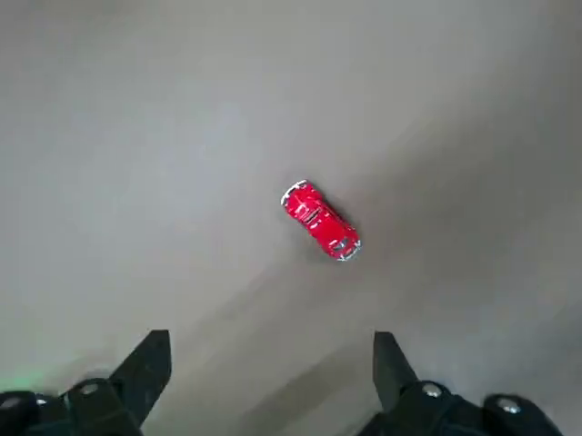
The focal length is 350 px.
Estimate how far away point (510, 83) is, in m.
0.418
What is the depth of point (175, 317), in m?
0.495
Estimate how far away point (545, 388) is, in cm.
48.9
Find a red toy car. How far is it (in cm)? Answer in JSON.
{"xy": [304, 203], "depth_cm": 43.0}
